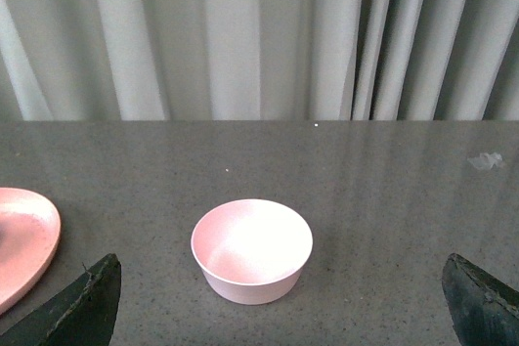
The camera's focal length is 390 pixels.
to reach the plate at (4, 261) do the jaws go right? No
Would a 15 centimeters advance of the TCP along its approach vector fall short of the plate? Yes
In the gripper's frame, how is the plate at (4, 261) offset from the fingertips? 27.2 centimeters to the left, 21.5 centimeters down, 23.6 centimeters forward
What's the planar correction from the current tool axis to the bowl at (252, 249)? 0.5 centimeters to the left, 21.9 centimeters down
